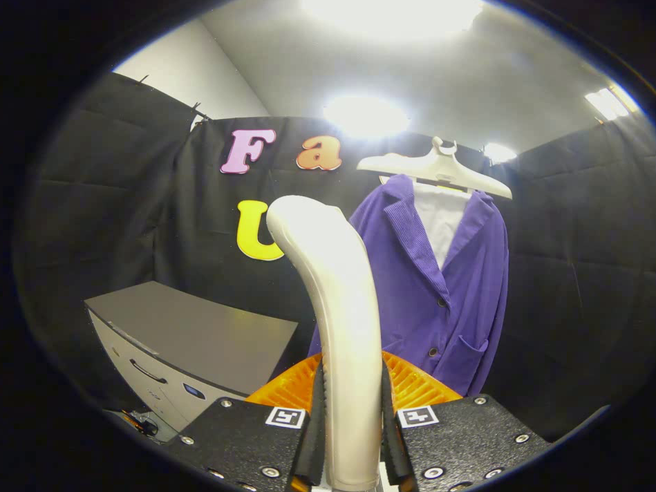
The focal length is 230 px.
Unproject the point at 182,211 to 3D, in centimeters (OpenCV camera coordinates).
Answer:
(-74.4, -20.9, 97.4)

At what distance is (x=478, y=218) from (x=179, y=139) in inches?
56.66

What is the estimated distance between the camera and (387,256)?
42.3 centimetres

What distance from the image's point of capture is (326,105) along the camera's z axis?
230.7cm

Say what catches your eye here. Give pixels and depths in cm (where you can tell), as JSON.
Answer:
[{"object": "purple jacket", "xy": [450, 287], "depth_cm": 39.2}, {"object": "white shirt", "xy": [442, 215], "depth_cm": 42.4}, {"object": "pale hanger", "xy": [435, 171]}, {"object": "grey desk", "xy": [207, 336], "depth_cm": 39.3}, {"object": "steamer", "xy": [335, 309], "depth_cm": 11.3}]

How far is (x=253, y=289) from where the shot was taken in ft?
3.26

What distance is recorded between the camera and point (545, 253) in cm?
56.5

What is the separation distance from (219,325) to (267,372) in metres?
0.20

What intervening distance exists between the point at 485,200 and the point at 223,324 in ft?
2.19

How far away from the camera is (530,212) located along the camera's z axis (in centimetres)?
69.0

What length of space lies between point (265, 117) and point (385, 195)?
1.08m

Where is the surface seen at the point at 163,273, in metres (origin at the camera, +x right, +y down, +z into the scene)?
(-0.860, 0.150, 0.940)

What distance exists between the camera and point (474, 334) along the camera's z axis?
0.37 meters

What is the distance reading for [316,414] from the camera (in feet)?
0.21

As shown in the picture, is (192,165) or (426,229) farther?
(192,165)

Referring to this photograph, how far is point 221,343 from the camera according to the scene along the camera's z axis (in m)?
0.38

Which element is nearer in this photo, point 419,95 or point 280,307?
point 280,307

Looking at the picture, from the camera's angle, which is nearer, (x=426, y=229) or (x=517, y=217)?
(x=426, y=229)
